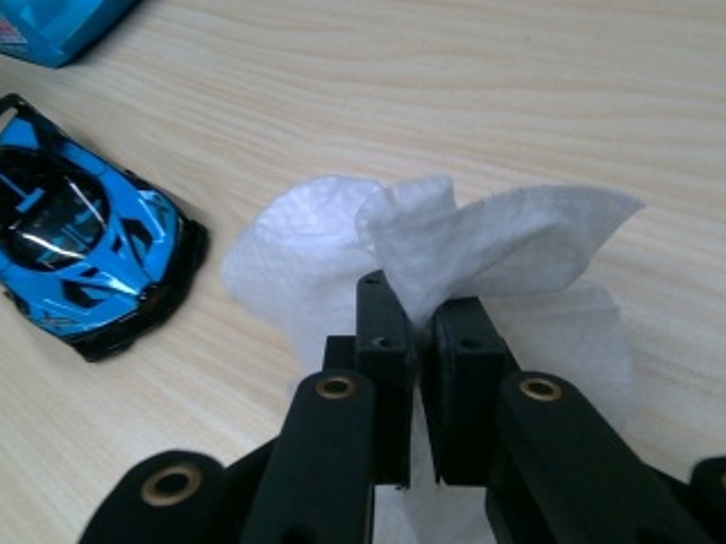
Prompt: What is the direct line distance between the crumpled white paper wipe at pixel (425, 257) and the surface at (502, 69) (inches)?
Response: About 5.9 inches

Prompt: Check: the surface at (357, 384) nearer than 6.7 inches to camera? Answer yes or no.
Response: Yes

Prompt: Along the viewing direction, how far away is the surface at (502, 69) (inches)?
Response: About 8.2 inches

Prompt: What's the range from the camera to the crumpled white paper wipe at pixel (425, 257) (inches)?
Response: About 3.6 inches

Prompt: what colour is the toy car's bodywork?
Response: Blue with black trim

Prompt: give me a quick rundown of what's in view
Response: A black gripper is pinching a crumpled white wipe over a light wood-grain surface. A blue and black toy car sits to the left, and part of another blue object is visible in the top left corner.

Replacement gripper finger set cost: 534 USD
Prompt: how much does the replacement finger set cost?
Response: The replacement finger set costs 534 USD.

